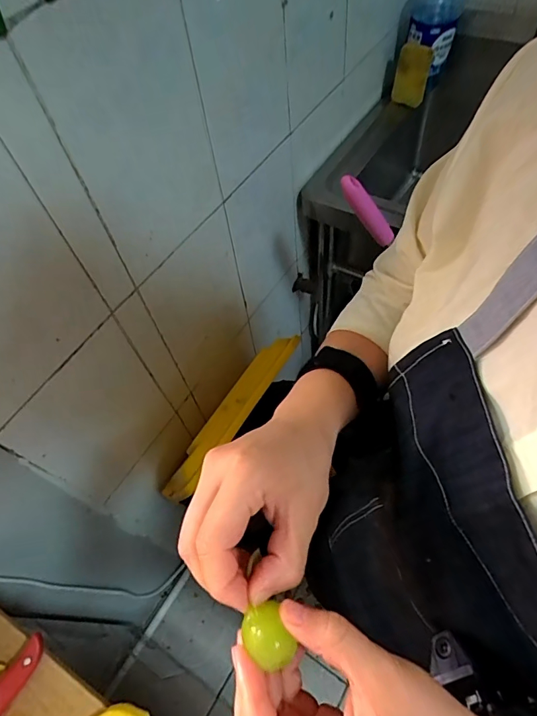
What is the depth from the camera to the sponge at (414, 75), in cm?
95.4
